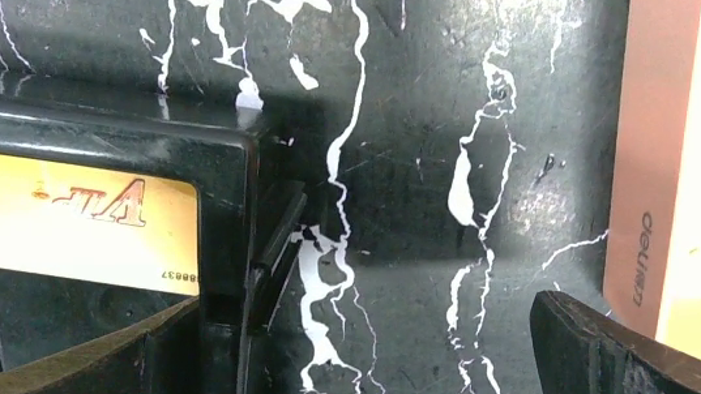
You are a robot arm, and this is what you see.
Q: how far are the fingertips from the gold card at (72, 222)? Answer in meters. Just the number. 0.080
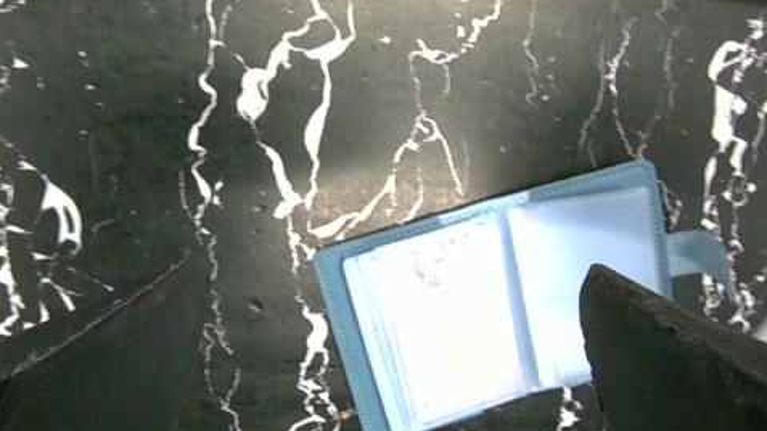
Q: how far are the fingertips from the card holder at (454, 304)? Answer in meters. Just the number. 0.141
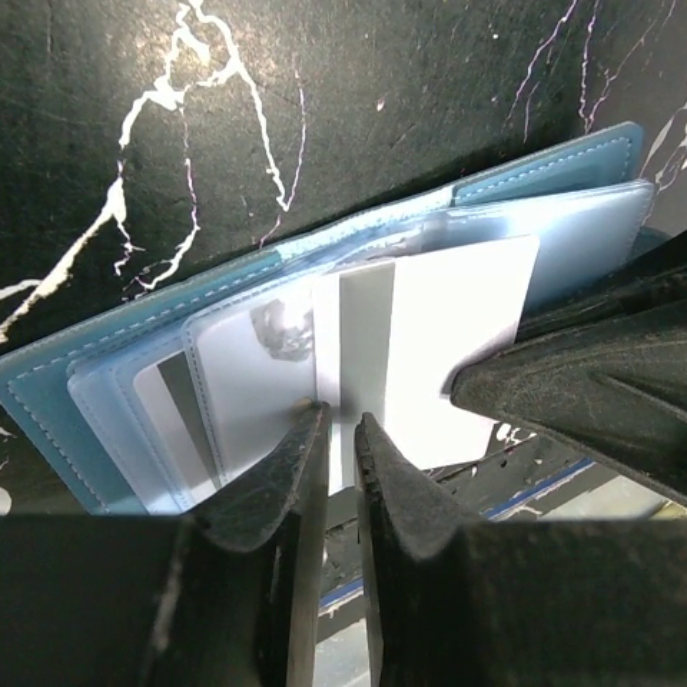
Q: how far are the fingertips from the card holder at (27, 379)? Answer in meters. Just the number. 0.075
